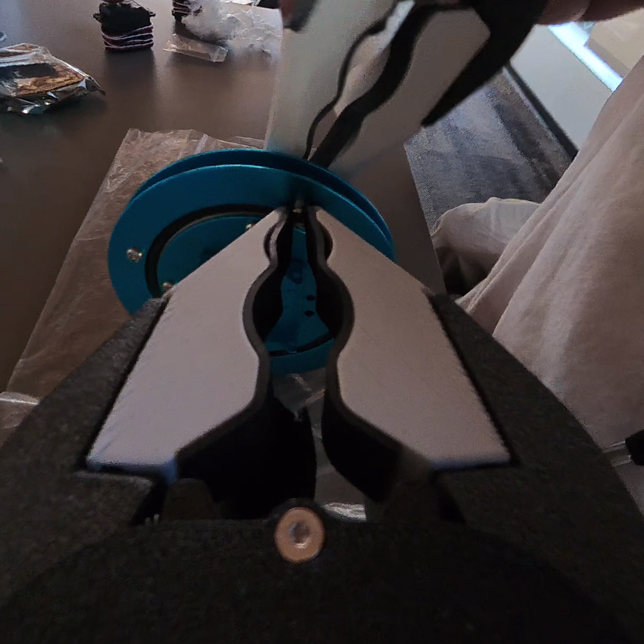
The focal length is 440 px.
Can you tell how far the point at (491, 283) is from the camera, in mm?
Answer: 287 mm
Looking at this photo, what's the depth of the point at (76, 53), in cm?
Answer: 36.8 cm
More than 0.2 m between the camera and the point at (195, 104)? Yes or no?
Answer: Yes
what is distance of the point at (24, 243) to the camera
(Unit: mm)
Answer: 244 mm
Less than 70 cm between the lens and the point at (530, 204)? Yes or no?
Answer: Yes
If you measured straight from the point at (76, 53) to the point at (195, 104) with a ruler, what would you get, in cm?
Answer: 13.5 cm
